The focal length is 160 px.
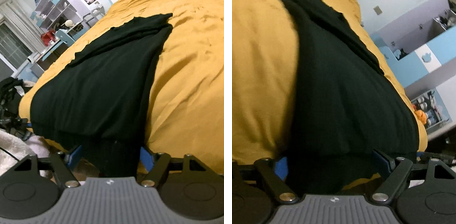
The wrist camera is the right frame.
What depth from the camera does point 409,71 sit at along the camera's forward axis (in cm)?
186.6

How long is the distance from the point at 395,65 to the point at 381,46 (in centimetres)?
49.3

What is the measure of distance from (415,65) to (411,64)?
0.177 feet

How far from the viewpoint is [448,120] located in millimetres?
1903

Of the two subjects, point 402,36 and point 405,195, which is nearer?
point 405,195

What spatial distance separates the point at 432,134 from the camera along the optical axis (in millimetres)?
2018

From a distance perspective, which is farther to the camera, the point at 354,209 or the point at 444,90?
the point at 444,90

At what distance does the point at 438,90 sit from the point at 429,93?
0.25 meters

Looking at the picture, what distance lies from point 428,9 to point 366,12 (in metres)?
0.96

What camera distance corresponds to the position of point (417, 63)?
1811mm

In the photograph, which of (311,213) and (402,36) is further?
(402,36)

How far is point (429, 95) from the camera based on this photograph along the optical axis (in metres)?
1.99

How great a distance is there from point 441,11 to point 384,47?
114.7 centimetres

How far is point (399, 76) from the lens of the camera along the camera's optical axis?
6.378 feet

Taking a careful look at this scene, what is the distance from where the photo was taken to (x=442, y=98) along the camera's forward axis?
2.02 m

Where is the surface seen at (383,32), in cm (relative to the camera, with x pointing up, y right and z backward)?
(111.2, 57.2, -196.4)

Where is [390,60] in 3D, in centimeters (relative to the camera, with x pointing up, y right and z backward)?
(73.4, 67.6, -210.3)

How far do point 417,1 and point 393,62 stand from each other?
1224 mm

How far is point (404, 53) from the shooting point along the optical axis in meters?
2.27

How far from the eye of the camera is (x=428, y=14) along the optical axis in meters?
1.70

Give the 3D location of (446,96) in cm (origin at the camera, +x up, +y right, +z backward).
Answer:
(23.3, 155.9, -199.0)
